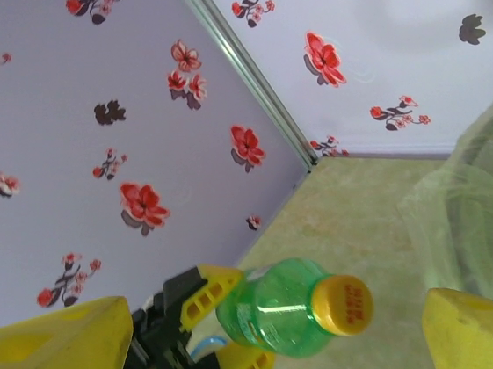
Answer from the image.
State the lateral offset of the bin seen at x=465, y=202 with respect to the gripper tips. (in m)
right by 0.106m

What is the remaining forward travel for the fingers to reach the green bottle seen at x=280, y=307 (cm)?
around 7.9cm

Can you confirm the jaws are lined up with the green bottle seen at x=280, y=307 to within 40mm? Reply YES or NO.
NO

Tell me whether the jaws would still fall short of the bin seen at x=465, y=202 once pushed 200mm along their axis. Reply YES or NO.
NO

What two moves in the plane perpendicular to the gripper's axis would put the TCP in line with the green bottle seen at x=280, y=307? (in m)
right by 0.005m and down by 0.081m

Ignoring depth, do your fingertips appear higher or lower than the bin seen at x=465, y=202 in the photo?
lower

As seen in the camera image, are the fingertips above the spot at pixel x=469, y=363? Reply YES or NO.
YES

